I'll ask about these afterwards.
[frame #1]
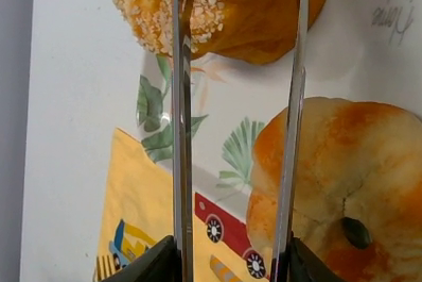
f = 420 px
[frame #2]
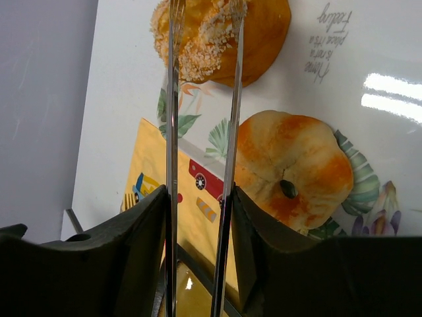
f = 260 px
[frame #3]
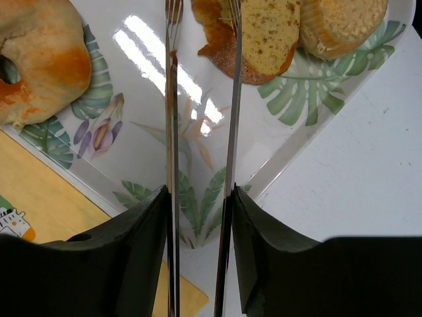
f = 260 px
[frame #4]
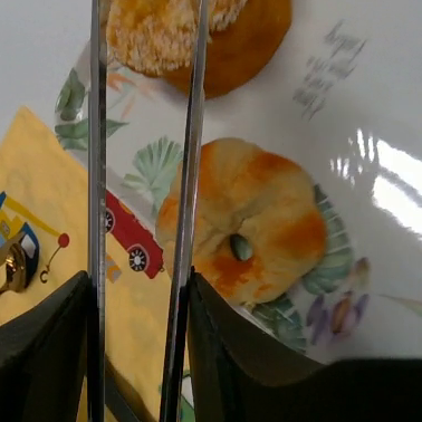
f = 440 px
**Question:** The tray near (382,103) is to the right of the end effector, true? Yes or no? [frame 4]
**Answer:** yes

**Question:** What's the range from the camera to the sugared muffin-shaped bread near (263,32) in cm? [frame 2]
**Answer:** 22.5 cm

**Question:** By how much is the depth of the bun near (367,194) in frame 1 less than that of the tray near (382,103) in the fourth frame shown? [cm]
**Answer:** 7.9 cm

